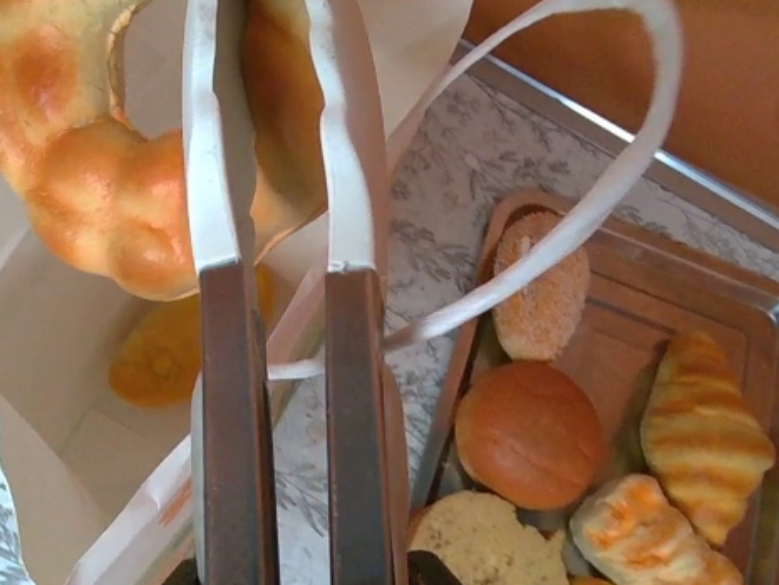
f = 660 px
Moving the round bun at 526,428 over to the tray at 655,287 requires a horizontal shift in the frame to the right.
In this shot, the vertical image direction of the tray at 655,287 with respect to the round bun is up.
